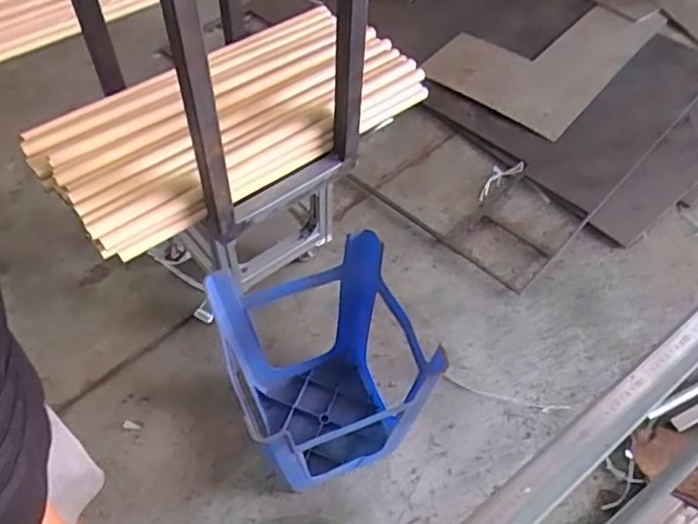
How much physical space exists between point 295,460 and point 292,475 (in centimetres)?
5.2

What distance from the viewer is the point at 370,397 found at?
53.26 inches

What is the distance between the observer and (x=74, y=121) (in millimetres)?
1327

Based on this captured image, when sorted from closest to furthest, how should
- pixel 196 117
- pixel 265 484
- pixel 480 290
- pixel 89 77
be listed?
pixel 196 117 < pixel 265 484 < pixel 480 290 < pixel 89 77

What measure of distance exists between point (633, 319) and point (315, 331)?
0.854 metres

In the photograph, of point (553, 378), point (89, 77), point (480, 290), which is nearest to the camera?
point (553, 378)

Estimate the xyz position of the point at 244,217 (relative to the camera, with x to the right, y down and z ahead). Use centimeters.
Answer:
(-21.2, -9.0, 121.4)

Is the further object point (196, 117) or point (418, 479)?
point (418, 479)

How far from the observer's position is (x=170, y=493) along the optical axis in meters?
1.277

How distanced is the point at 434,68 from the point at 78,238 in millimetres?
1429

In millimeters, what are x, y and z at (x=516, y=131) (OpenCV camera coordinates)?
(575, -448, 2052)

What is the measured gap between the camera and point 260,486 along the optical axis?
1273 mm

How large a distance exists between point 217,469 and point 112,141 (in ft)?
2.412

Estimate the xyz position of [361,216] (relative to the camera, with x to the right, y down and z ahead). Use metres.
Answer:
(0.036, -0.129, 1.709)

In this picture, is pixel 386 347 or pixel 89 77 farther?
pixel 89 77

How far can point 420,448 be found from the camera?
1331 mm

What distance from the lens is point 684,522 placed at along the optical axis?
126.5 centimetres

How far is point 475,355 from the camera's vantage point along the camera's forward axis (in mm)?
1481

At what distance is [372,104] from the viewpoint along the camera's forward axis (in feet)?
4.909

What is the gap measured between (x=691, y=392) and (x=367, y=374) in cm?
82.3

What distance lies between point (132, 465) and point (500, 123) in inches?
61.33

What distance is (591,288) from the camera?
1.674 metres

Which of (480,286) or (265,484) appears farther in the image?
(480,286)
